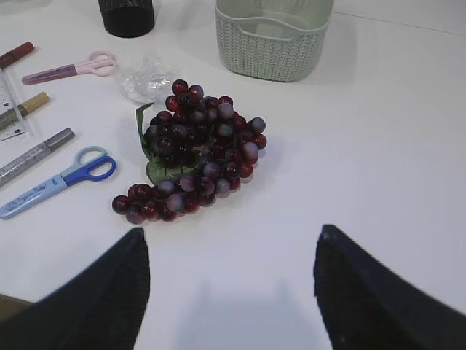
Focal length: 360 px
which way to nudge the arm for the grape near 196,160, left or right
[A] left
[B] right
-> [A] left
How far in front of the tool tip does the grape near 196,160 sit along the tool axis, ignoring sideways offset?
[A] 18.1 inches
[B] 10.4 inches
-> [B] 10.4 inches
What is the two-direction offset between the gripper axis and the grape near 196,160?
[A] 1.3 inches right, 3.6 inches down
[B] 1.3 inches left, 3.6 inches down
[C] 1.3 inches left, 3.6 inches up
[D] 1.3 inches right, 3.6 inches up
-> [B] 1.3 inches left, 3.6 inches down
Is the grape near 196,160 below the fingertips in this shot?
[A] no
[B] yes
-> [A] no
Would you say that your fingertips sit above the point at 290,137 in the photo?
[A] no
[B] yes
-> [A] no
